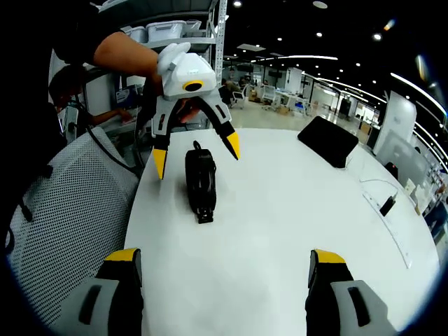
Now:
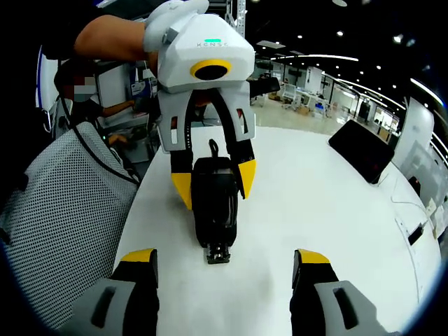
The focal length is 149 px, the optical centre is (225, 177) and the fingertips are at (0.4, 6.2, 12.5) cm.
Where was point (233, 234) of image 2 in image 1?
[215, 199]
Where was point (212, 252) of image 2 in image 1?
[200, 214]
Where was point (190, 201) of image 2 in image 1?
[185, 178]
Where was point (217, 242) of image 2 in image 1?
[203, 207]
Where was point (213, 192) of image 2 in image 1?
[199, 167]
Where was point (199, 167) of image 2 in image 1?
[189, 155]
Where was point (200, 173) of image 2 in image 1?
[190, 158]
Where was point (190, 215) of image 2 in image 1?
[185, 194]
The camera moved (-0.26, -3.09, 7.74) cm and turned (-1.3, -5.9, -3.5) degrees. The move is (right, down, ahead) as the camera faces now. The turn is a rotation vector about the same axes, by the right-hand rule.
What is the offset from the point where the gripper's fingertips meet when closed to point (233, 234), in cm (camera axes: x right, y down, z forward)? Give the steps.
In image 1: (215, 199)
Lens distortion: small
Without the rotation = (215, 199) rotated by (1.3, 5.9, 3.5) degrees = (229, 195)
Shift in y = 195 - 234 = -39 px
Pixels from centre = 195 - 177 = 18 px
Depth = (focal length * move down - pixels from centre * move ahead) / shift = (149 * (-3.09) - 18 * 7.74) / (-39) = (-460.41 - 139.32) / (-39) = -599.73 / (-39) = 15.4 cm
Right of the camera: about 0.9 cm
Down from the camera: about 6.2 cm
From the fingertips = (right, down, depth) - fingertips = (0.9, 6.2, 15.4) - (0.4, 6.2, 12.5) = (0.5, 0.0, 2.9) cm
Is that point where the fingertips would close? no
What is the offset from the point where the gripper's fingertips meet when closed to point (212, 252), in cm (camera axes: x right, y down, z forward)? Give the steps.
In image 1: (200, 214)
Lens distortion: too large to triangulate
Estimated depth: about 14.9 cm
Right of the camera: about -1.4 cm
Down from the camera: about 8.3 cm
From the fingertips = (right, down, depth) - fingertips = (-1.4, 8.3, 14.9) - (0.4, 6.2, 12.5) = (-1.8, 2.1, 2.4) cm
Is that point where the fingertips would close? no
